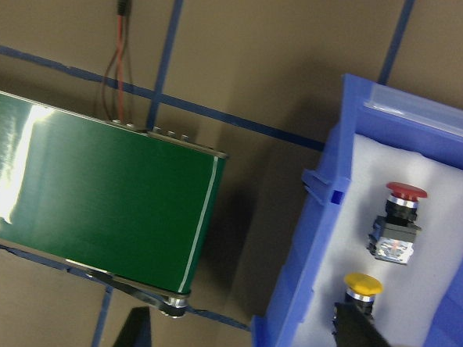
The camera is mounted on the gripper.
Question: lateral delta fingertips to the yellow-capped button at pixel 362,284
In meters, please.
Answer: To line the gripper up with the yellow-capped button at pixel 362,284, it needs to move 0.142 meters right.

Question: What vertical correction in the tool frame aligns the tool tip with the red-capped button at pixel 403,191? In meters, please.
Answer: The gripper's vertical error to the red-capped button at pixel 403,191, expressed in its own frame, is 0.031 meters up.

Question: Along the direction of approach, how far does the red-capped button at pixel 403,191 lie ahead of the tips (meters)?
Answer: Moving straight along its axis, the tool tip reaches the level of the red-capped button at pixel 403,191 after 0.203 meters.

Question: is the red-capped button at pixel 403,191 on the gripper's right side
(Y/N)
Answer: Y

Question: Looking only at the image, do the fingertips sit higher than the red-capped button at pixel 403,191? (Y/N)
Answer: N.

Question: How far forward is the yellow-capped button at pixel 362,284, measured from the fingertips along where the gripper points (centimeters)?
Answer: The axial distance from the jaws to the yellow-capped button at pixel 362,284 is 21.5 centimeters.

